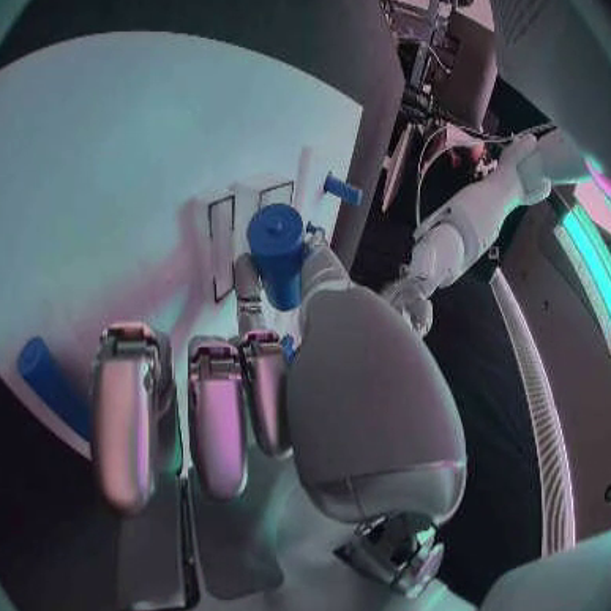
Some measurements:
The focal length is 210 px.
camera-to-spot at pixel (417, 299) minus camera-to-spot at pixel (176, 261)?
=> 24.0 cm.
camera-to-spot at pixel (346, 123) minus camera-to-spot at pixel (283, 92)?
=> 10.9 cm.
camera-to-spot at pixel (218, 277) minus camera-to-spot at pixel (164, 223)?
=> 3.8 cm.
Tell me the distance between the camera and the spot at pixel (310, 188).
=> 20.6 cm.
Q: distance between the spot at pixel (346, 123) and the spot at pixel (176, 261)?
=> 23.9 cm.
